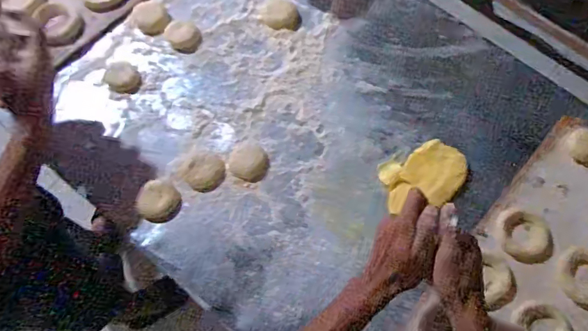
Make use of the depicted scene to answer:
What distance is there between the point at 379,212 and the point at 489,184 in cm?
17.5

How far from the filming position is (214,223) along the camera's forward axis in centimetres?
65.2

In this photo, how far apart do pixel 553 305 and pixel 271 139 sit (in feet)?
1.564

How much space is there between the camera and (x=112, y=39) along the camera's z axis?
0.791 meters

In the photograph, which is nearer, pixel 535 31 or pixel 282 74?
pixel 282 74

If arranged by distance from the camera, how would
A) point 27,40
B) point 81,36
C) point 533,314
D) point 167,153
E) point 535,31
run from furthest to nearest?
point 535,31 > point 81,36 > point 167,153 > point 27,40 > point 533,314

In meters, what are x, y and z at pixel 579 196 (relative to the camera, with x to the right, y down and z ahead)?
(0.437, 0.048, 0.625)

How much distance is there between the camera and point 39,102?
0.635 meters

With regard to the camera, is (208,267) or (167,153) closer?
(208,267)

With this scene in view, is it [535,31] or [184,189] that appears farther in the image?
[535,31]

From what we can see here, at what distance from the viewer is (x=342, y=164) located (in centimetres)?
67.7

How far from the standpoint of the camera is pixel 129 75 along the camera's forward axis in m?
0.761

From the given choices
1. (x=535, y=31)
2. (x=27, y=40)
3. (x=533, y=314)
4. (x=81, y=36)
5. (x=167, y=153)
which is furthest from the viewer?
(x=535, y=31)

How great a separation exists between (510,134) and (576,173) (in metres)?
0.117

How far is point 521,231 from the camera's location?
1.975 ft

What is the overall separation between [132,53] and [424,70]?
491 millimetres

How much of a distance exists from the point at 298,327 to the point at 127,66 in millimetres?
507

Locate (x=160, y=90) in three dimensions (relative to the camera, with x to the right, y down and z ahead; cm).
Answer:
(-21.3, -11.9, 74.7)

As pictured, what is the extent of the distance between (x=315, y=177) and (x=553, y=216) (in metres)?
0.362

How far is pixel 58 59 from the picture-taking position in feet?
2.493

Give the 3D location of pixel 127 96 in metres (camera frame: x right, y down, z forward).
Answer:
(-0.264, -0.108, 0.745)

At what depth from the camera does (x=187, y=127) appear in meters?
0.719

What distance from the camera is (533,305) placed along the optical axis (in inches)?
22.04
